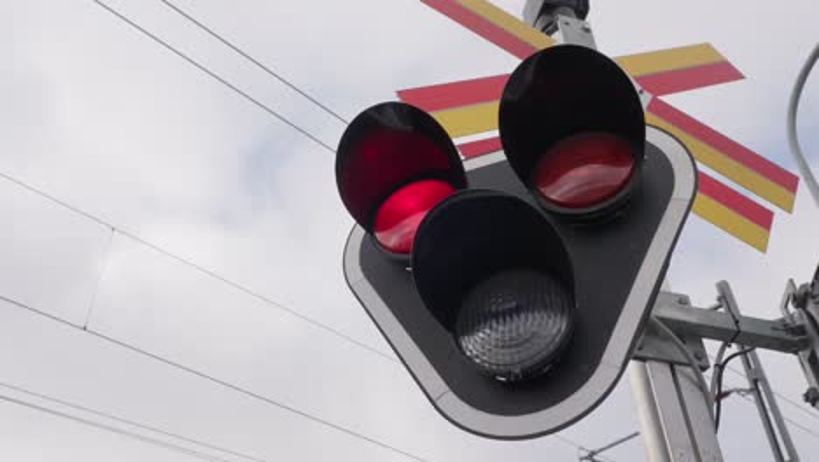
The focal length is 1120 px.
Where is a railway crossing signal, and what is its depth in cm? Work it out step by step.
Location: (515, 242)
Edges: (434, 406), (606, 60)
Size in pixels = √((606 - 434)² + (406 - 60)²) = 386 px
Actual size ≈ 68.0 cm
Distance = focal length · actual size / size in pixels = 1120 · 68.0 / 386 = 197.3 cm
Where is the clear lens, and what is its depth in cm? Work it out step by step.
Location: (515, 324)
Edges: (464, 352), (567, 293)
Size in pixels = √((567 - 464)² + (352 - 293)²) = 119 px
Actual size ≈ 19.9 cm
Distance = focal length · actual size / size in pixels = 1120 · 19.9 / 119 = 187.3 cm
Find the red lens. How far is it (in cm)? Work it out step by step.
Location: (585, 170)
Edges: (536, 186), (634, 154)
Size in pixels = √((634 - 536)² + (186 - 154)²) = 103 px
Actual size ≈ 18.4 cm
Distance = focal length · actual size / size in pixels = 1120 · 18.4 / 103 = 200.1 cm
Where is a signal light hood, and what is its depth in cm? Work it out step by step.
Location: (487, 252)
Edges: (415, 242), (571, 266)
Size in pixels = √((571 - 415)² + (266 - 242)²) = 158 px
Actual size ≈ 27.3 cm
Distance = focal length · actual size / size in pixels = 1120 · 27.3 / 158 = 193.5 cm
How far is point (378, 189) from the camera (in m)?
2.175
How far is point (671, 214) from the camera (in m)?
1.939
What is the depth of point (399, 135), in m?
2.152
